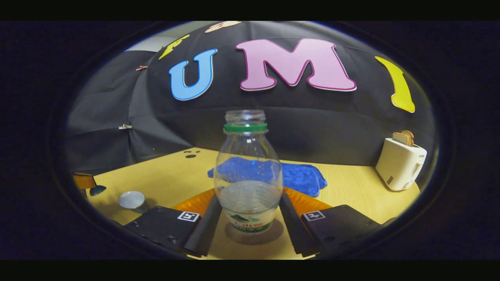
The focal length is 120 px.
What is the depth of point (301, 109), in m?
0.333
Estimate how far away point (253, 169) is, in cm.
10.1
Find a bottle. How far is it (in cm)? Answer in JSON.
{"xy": [247, 171], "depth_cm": 10.1}
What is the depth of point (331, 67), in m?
0.230
